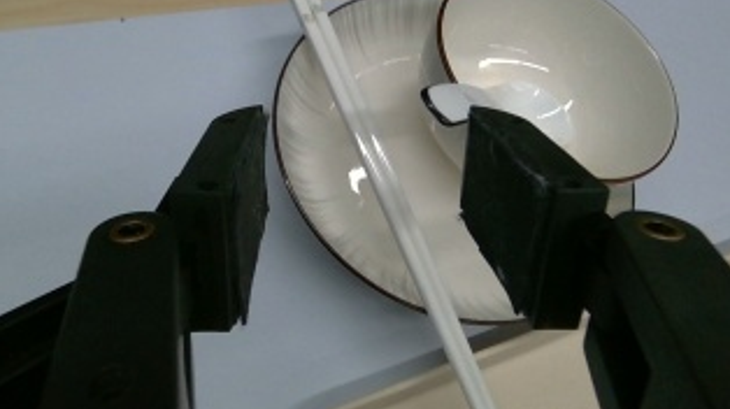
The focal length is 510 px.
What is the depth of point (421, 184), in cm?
25.4
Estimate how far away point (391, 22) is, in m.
0.286
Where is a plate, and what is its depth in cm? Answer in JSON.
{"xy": [384, 24], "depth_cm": 28.4}
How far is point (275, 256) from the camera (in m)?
0.230
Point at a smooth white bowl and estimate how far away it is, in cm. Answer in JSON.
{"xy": [538, 42], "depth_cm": 26.6}
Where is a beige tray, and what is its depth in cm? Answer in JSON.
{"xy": [535, 370], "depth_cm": 22.5}
